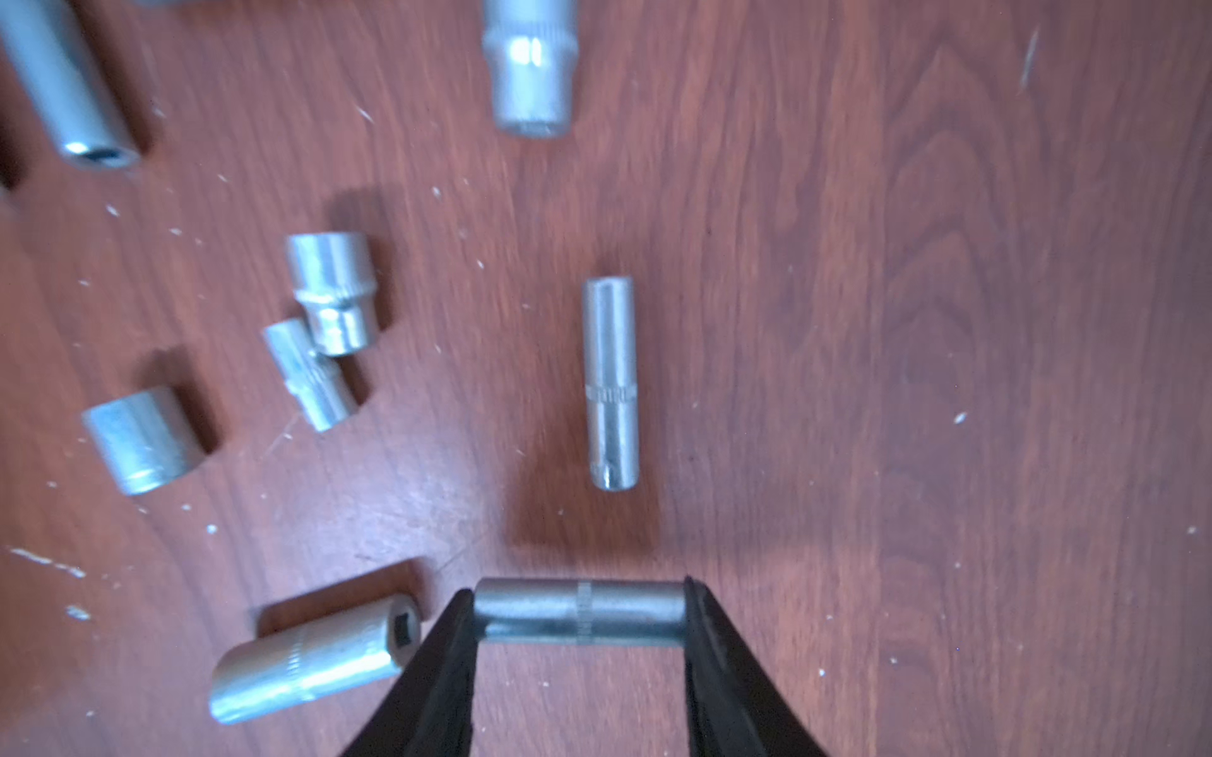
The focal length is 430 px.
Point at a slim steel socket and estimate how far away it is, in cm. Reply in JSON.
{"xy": [608, 311], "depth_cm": 8.9}
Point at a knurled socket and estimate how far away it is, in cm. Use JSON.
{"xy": [334, 282], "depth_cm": 8.4}
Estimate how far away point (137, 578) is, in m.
0.11
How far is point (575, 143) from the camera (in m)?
0.09
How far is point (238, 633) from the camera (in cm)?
11.6
